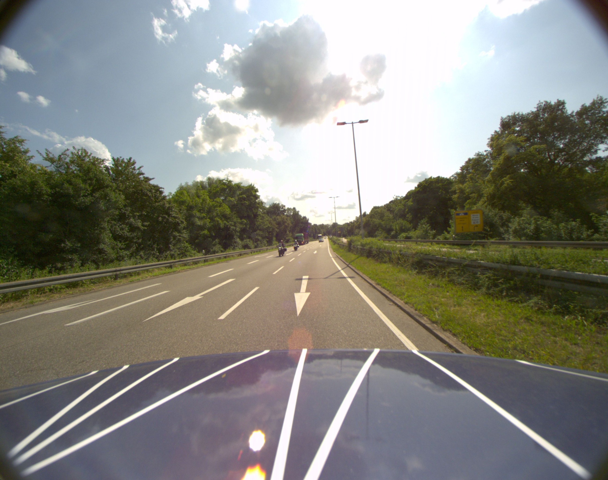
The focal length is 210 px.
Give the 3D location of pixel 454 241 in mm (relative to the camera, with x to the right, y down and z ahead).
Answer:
(15188, -133, 21653)

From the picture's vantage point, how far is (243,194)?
40.7m

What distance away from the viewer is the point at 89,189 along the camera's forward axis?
1173 centimetres

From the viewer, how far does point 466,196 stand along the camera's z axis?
130ft

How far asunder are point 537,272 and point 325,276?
6.80m

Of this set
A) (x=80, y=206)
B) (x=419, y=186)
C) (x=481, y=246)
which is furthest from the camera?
(x=419, y=186)

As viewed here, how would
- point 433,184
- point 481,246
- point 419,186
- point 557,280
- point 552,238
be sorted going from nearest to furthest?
point 557,280, point 552,238, point 481,246, point 433,184, point 419,186

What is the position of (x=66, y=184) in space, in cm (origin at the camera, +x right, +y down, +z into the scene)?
(-1217, -293, 1086)

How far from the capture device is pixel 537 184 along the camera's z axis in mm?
24162

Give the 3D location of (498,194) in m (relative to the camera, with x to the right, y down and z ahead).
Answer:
(21.97, -5.48, 24.27)

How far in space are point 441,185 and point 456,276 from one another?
6073 centimetres

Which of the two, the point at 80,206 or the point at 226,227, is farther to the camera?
the point at 226,227

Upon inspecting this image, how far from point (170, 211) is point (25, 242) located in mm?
8243

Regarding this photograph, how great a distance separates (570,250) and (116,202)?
2909 cm

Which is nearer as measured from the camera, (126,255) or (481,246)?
(126,255)

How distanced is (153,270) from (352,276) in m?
11.2

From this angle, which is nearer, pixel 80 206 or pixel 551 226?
pixel 80 206

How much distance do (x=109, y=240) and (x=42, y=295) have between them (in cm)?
683

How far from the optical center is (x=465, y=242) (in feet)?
66.2

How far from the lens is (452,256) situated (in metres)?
6.45

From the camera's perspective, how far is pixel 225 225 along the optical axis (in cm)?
3312

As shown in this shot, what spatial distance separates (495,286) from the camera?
4.46 meters

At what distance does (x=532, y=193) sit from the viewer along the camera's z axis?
946 inches
